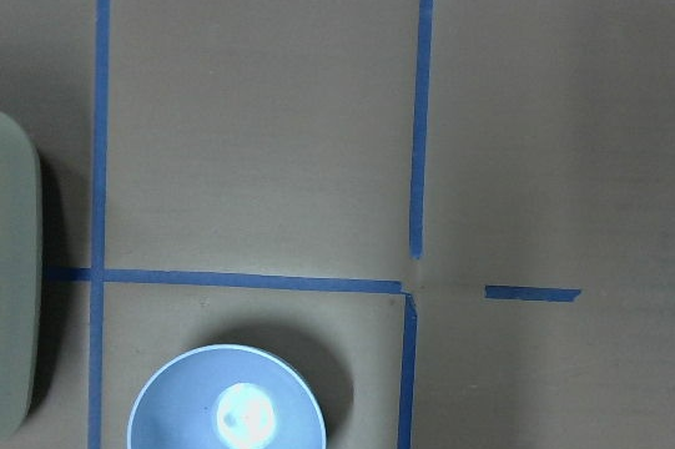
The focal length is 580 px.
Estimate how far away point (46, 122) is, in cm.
43.4
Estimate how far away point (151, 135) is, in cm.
43.6
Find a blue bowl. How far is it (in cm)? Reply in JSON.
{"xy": [222, 405], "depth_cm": 44.7}
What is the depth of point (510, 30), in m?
0.433
